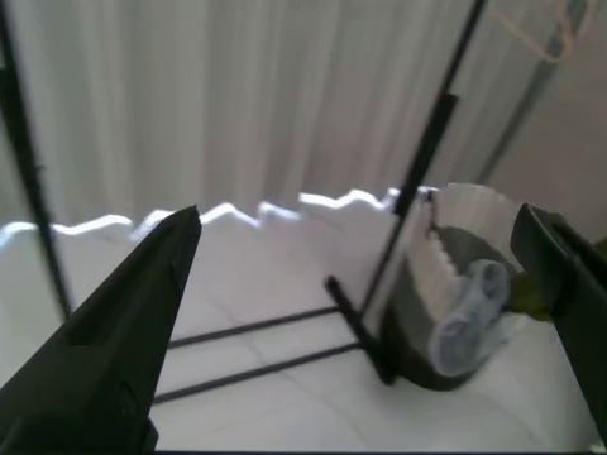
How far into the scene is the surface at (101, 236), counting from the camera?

Roughly 138.3 cm

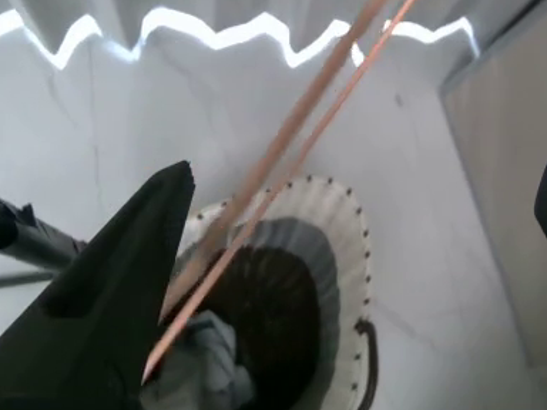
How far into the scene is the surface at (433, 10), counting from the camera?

Roughly 118.7 cm

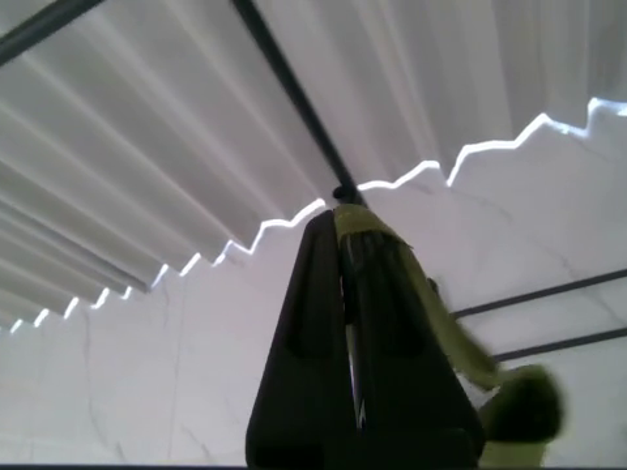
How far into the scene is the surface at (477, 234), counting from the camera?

Roughly 133.5 cm

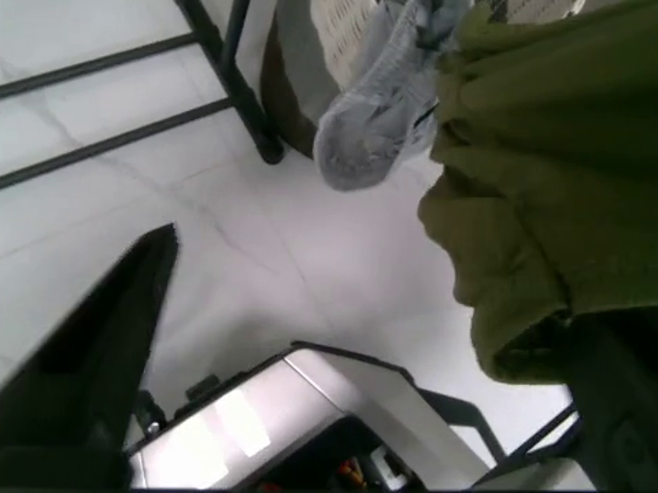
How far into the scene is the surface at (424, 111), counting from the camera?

Roughly 44.0 cm

